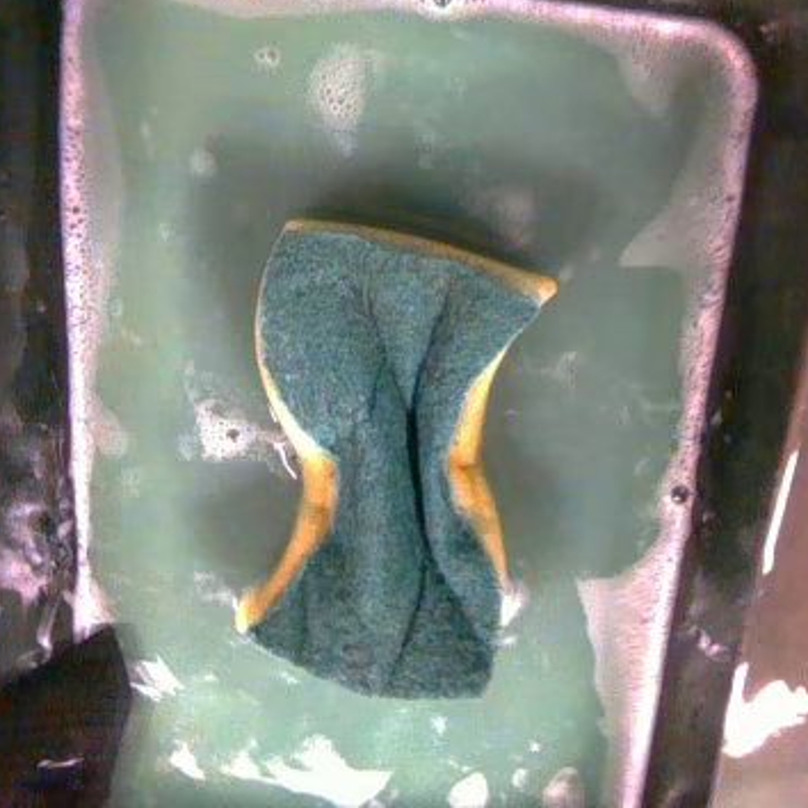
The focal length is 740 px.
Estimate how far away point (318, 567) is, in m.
0.190
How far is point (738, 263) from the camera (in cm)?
20.5
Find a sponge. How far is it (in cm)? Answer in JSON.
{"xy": [384, 455], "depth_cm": 18.4}
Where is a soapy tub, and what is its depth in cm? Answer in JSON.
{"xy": [745, 122], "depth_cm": 19.7}
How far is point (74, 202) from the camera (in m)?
0.185
